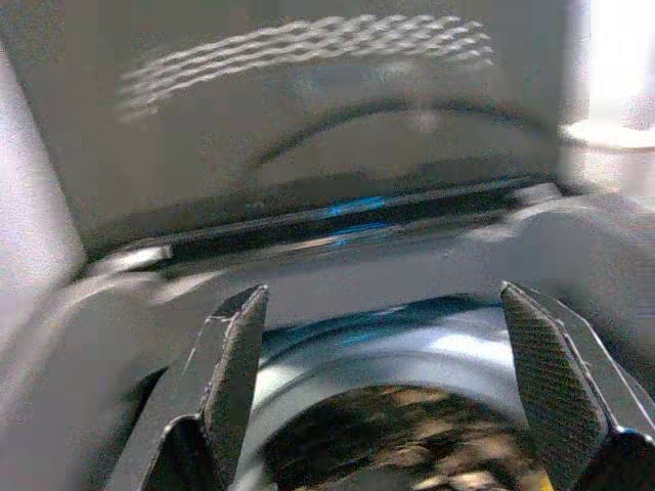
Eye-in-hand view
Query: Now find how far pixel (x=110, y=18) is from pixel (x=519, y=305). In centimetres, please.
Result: 32.2 centimetres.
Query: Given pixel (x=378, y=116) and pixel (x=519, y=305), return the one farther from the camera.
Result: Pixel (x=378, y=116).
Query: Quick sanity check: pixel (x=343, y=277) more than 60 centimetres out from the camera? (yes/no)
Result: No.
